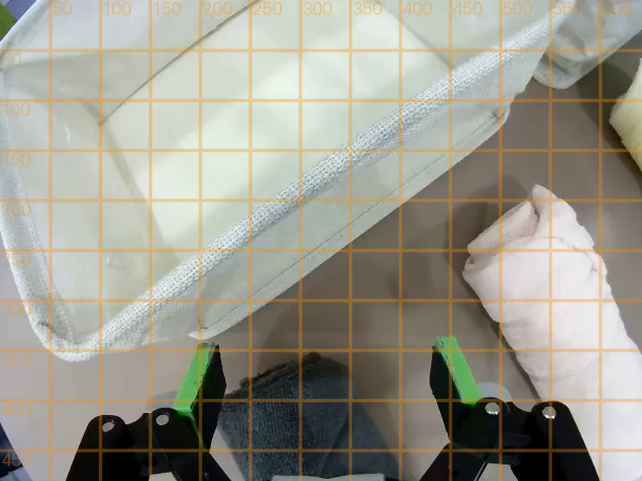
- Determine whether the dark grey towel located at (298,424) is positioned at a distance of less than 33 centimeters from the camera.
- Yep.
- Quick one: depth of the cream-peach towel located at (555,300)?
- The cream-peach towel located at (555,300) appears at a camera distance of 16.6 centimeters.
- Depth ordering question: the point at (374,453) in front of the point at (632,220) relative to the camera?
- Yep.
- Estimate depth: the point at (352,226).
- From the lens, the point at (352,226) is about 24.0 centimeters away.
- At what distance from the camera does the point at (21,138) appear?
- The z-distance from the camera to the point at (21,138) is 16.6 centimeters.
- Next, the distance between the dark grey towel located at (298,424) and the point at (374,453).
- The distance from the dark grey towel located at (298,424) to the point at (374,453) is 4.8 centimeters.
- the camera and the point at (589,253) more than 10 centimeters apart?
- Yep.
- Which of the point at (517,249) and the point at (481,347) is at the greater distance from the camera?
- Between the point at (517,249) and the point at (481,347), the object deeper in the scene is the point at (481,347).
